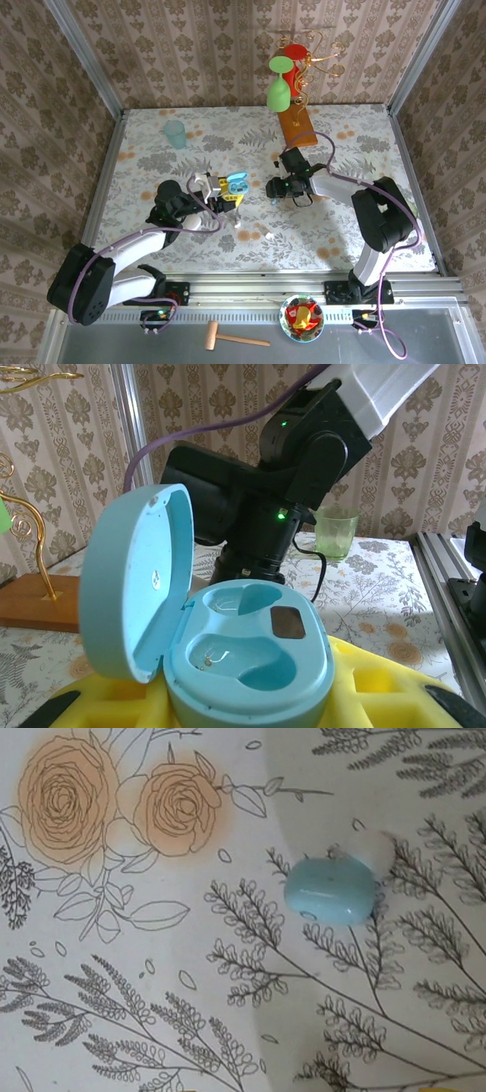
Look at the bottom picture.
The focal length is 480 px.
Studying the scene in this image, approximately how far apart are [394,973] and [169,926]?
0.065 m

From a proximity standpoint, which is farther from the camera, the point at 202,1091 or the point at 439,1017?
the point at 202,1091

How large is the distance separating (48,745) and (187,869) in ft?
0.210

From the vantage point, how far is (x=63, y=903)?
0.160 metres

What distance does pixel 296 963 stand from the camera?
12.4 centimetres

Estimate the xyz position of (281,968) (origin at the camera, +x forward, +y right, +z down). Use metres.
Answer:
(0.126, 0.010, 0.015)

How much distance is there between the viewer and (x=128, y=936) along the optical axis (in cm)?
14.9

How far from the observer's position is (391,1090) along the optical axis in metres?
0.114

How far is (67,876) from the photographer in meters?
0.159

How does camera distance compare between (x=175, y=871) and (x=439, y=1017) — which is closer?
(x=439, y=1017)

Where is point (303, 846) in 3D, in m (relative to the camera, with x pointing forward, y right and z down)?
(0.123, 0.016, -0.016)

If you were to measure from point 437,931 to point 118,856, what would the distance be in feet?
0.309

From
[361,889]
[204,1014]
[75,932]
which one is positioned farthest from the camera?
[75,932]

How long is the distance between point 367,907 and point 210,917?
0.154 ft

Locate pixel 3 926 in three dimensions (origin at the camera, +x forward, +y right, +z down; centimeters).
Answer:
(17.3, -8.0, 0.6)

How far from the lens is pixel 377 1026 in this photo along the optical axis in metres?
0.115

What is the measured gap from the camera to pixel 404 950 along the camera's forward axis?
0.366 feet

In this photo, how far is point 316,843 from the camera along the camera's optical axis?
0.121m

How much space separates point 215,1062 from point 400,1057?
53mm

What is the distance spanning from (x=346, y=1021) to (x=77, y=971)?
0.289 feet

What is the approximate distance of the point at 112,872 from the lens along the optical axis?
0.151 metres

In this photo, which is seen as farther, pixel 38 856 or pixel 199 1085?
pixel 38 856

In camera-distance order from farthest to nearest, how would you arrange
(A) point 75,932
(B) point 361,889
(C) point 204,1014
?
1. (A) point 75,932
2. (C) point 204,1014
3. (B) point 361,889
